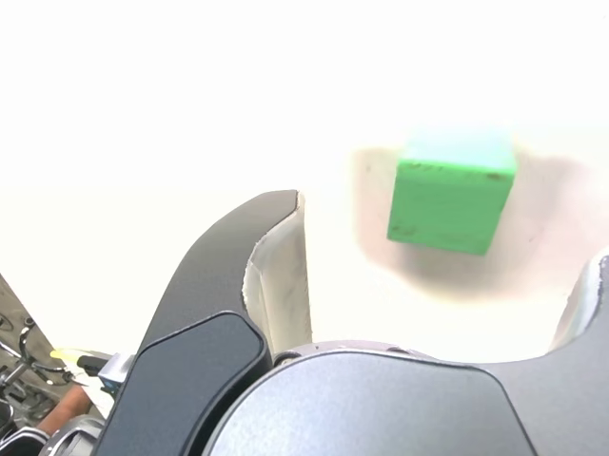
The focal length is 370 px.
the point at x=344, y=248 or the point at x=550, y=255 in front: point at x=550, y=255
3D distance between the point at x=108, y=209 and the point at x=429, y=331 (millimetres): 233
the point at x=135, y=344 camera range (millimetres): 375
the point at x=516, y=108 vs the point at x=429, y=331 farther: point at x=429, y=331
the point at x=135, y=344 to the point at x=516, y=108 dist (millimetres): 379
